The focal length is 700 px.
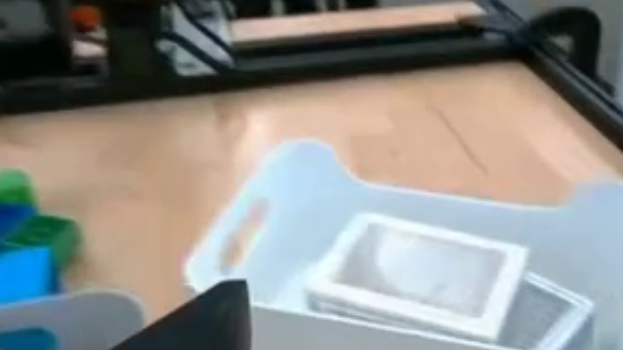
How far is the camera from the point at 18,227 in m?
0.435

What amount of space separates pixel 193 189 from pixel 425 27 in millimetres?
334

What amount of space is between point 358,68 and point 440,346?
43.2cm

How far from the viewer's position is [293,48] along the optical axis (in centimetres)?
68.4

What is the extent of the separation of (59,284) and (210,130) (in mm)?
214

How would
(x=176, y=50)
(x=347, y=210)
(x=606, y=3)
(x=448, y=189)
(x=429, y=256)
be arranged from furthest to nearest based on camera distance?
1. (x=606, y=3)
2. (x=176, y=50)
3. (x=448, y=189)
4. (x=347, y=210)
5. (x=429, y=256)

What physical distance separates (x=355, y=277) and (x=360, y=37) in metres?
0.424

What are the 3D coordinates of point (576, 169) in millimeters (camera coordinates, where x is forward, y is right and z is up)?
(503, 198, 4)

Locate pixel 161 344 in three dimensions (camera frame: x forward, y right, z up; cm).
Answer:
(8.4, -1.7, -2.0)

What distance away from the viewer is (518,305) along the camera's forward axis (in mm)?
318

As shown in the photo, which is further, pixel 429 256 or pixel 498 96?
pixel 498 96

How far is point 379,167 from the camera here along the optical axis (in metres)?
0.518

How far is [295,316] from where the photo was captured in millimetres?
274

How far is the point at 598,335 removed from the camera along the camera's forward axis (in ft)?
1.043

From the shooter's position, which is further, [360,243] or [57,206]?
[57,206]

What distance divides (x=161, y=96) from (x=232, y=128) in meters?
0.091

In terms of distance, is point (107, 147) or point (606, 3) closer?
point (107, 147)

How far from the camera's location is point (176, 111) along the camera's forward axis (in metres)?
0.614

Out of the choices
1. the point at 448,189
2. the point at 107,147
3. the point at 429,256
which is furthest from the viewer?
the point at 107,147

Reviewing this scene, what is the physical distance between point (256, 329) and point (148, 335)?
0.673 ft

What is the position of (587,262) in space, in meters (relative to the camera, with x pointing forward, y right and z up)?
(0.349, 0.143, -0.046)

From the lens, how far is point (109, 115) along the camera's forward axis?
0.611 metres

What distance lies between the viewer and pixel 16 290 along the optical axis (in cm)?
37.3
